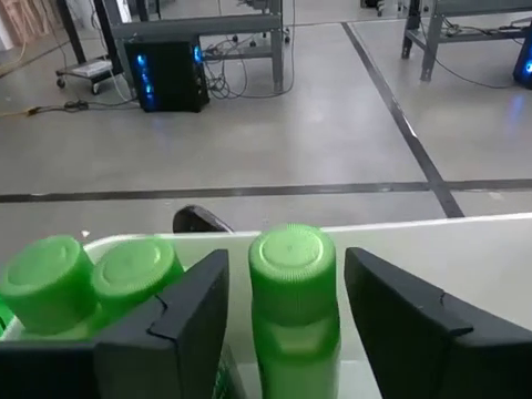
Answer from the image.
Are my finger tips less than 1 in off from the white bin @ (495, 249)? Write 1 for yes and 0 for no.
0
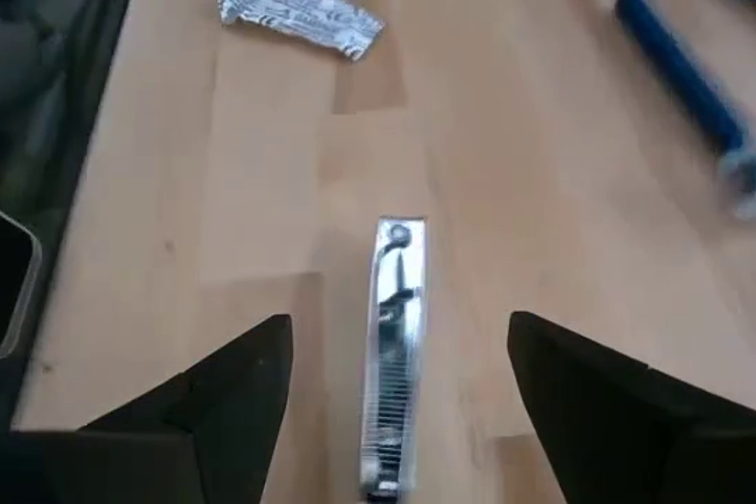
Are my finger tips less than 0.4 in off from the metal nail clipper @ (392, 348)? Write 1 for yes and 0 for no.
0
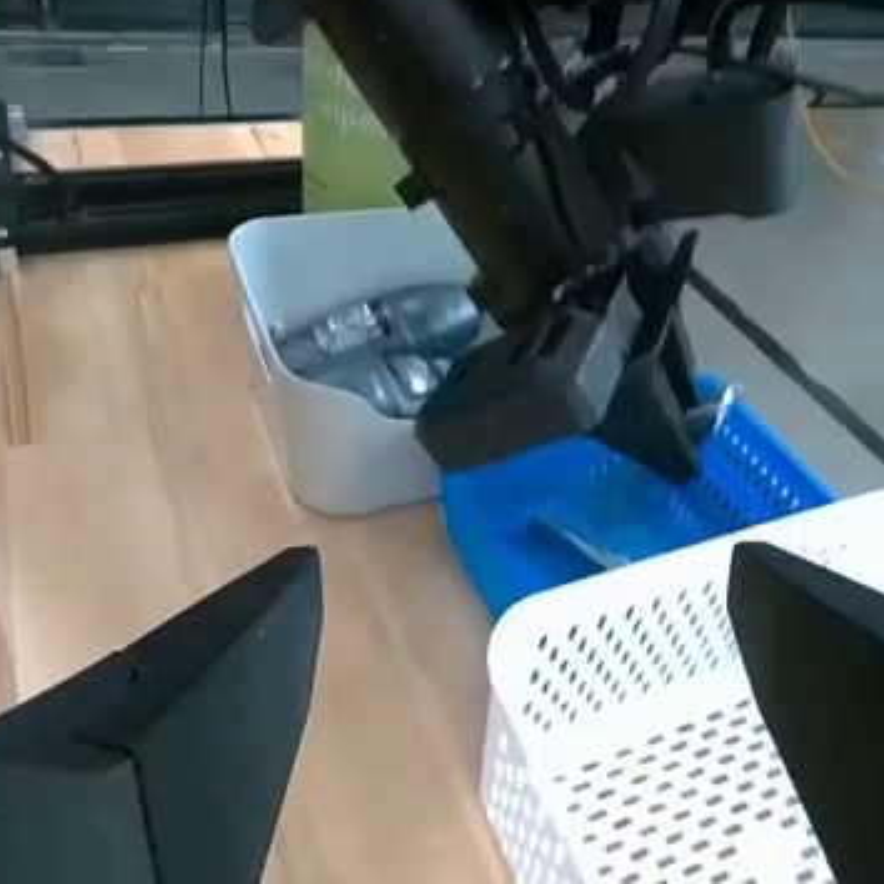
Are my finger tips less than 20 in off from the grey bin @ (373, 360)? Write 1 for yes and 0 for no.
1
